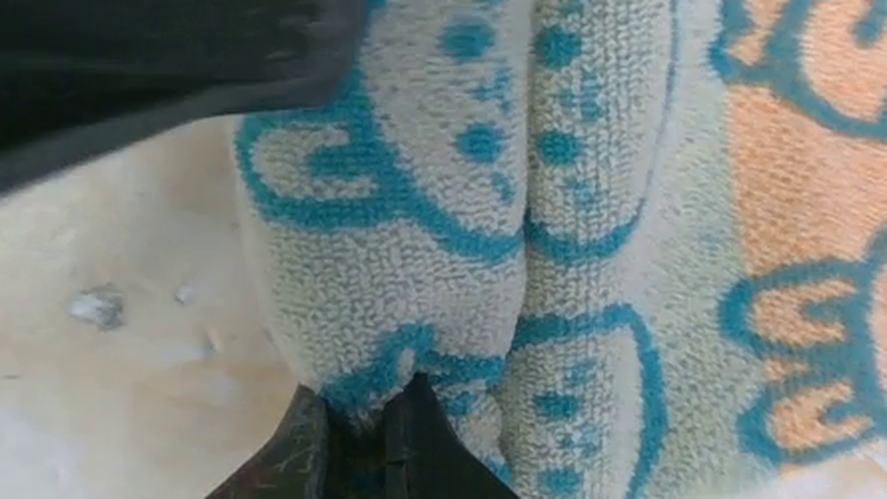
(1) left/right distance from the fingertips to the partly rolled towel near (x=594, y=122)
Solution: 0.034 metres right
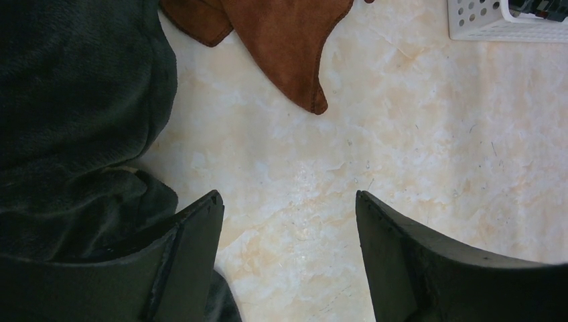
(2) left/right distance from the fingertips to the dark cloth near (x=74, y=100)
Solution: 0.107 metres left
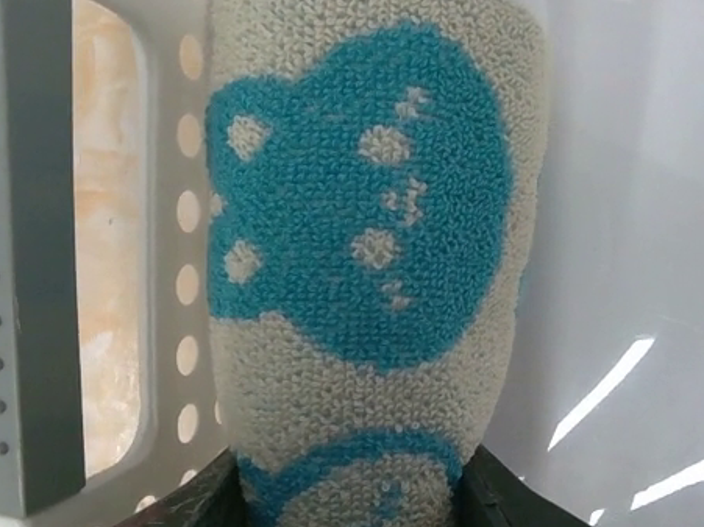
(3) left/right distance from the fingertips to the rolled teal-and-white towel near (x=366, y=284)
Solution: 0.002 metres right
